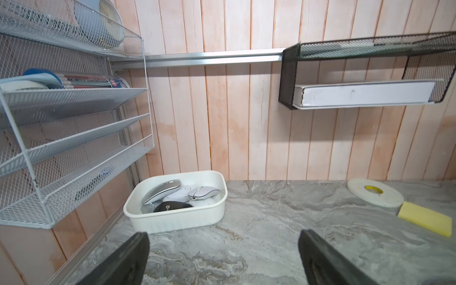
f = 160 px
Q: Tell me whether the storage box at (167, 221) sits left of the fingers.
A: yes
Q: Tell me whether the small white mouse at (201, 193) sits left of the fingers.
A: yes
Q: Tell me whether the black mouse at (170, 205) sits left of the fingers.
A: yes
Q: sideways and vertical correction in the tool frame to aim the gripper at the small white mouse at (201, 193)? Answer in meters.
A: 0.063 to the left / 0.231 down
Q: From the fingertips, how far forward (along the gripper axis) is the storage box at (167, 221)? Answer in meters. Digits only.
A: 0.188
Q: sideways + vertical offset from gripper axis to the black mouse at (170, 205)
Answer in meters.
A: 0.133 to the left / 0.214 down
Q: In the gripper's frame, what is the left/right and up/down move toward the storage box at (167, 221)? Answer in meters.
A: 0.128 to the left / 0.217 down
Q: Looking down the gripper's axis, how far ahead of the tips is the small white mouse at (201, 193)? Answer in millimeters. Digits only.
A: 287
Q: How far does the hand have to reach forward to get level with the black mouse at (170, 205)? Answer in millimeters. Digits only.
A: 229
